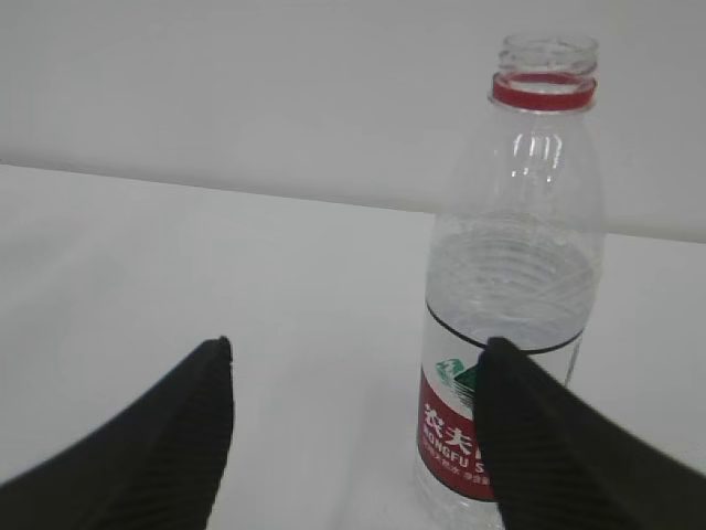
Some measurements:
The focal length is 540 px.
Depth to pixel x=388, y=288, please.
427 mm
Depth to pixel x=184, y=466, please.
89 mm
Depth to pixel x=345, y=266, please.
455 mm
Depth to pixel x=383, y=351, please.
368 mm
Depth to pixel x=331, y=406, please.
329 mm
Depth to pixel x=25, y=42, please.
553 mm
